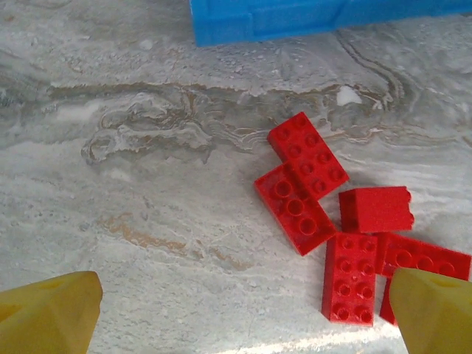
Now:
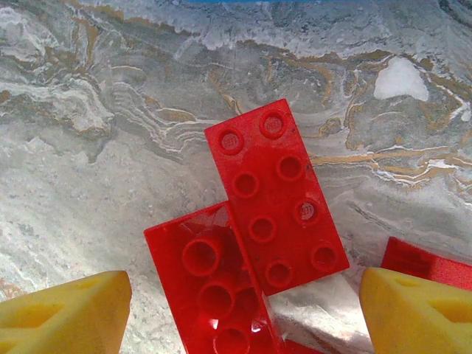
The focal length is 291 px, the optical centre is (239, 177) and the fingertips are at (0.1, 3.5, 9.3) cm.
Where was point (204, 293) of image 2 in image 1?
[289, 205]
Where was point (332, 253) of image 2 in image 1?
[341, 173]
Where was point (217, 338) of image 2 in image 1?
[301, 224]
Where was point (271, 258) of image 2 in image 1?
[315, 180]
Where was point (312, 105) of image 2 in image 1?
[310, 114]
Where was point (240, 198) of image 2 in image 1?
[294, 158]
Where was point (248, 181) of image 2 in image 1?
[296, 149]
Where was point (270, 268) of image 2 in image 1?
[316, 184]
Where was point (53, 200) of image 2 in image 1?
[187, 188]
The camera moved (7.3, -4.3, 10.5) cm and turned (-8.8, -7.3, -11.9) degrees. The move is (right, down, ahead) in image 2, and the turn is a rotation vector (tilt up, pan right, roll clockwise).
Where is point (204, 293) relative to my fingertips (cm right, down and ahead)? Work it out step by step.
In image 1: (289, 205)
Lens distortion: small
Corrected for the turn = (289, 205) rotated by (8.8, 7.3, 11.9) degrees = (325, 174)
Shift in x = 325 - 204 = 121 px
Pixels from centre = 325 - 239 = 86 px
Depth = (focal length * move right - pixels from centre * move ahead) / shift = (291 * 7.3 - 86 * 10.5) / 121 = (2124.3 - 903) / 121 = 1221.3 / 121 = 10.1 cm
Right of the camera = (x - centre x) * depth / focal length = (204 - 239) * 10.1 / 291 = -1.2 cm
Down from the camera = (y - centre y) * depth / focal length = (293 - 177) * 10.1 / 291 = 4.0 cm
Offset = (right, down, depth) - fingertips = (-1.2, 4.0, 10.1) - (0.1, 3.5, 9.3) = (-1.3, 0.5, 0.8) cm
Between the fingers? yes
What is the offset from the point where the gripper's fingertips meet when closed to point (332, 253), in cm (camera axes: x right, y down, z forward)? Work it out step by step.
In image 1: (341, 173)
Lens distortion: small
Corrected for the turn = (341, 173) rotated by (8.8, 7.3, 11.9) degrees = (389, 153)
Shift in y = 153 - 253 = -100 px
Pixels from centre = 153 - 177 = -24 px
Depth = (focal length * move down - pixels from centre * move ahead) / shift = (291 * (-4.3) - (-24) * 10.5) / (-100) = (-1251.3 - (-252)) / (-100) = -999.3 / (-100) = 10.0 cm
Right of the camera = (x - centre x) * depth / focal length = (332 - 239) * 10.0 / 291 = 3.2 cm
Down from the camera = (y - centre y) * depth / focal length = (253 - 177) * 10.0 / 291 = 2.6 cm
Offset = (right, down, depth) - fingertips = (3.2, 2.6, 10.0) - (0.1, 3.5, 9.3) = (3.1, -0.9, 0.7) cm
Between the fingers? maybe
